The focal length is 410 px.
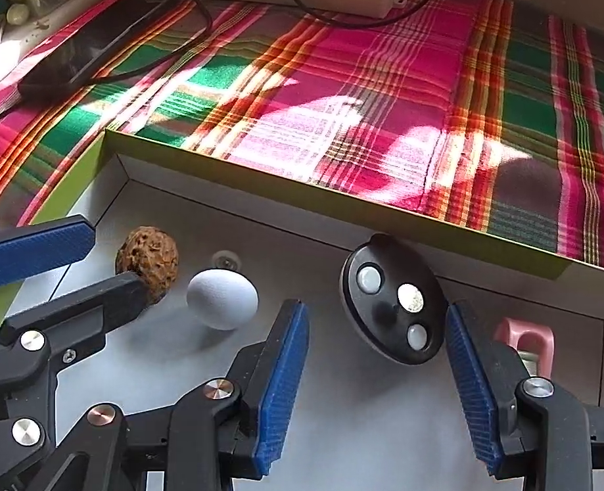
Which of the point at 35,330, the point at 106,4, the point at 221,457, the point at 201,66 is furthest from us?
the point at 106,4

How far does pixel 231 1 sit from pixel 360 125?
0.667 feet

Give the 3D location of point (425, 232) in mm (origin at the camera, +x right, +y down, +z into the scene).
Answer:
(43, -4, 136)

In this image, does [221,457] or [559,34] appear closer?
[221,457]

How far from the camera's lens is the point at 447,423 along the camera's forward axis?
12.7 centimetres

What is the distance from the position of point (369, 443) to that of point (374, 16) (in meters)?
0.28

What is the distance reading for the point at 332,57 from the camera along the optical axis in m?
0.24

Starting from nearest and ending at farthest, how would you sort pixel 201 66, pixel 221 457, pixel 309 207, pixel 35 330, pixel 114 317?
pixel 221 457, pixel 35 330, pixel 114 317, pixel 309 207, pixel 201 66

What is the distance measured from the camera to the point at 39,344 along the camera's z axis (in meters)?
0.09

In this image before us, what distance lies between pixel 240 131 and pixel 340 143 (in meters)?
0.05

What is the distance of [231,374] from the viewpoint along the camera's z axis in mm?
92

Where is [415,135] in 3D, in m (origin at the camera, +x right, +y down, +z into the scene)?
(0.059, -0.058, 0.201)

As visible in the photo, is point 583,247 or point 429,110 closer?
point 583,247

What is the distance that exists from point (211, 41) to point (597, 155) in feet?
0.91

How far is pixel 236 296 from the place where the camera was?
13.7 cm

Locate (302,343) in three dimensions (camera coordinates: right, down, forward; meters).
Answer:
(0.000, 0.028, 0.115)

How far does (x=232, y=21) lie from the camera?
0.931ft

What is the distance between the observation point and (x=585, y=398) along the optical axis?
0.398 feet

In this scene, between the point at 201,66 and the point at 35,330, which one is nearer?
the point at 35,330

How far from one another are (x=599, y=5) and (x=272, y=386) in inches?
16.41

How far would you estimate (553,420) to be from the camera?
0.06 meters

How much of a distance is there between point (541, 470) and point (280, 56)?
0.857 feet

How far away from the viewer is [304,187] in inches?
5.64
